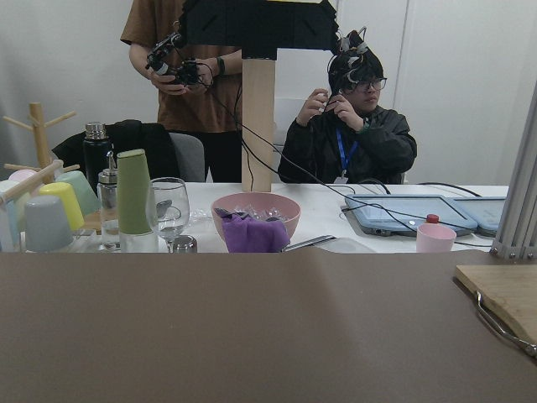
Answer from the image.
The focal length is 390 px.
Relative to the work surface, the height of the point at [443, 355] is 0.0 cm.
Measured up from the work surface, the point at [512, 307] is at 1.7 cm.
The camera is 31.0 cm above the work surface.
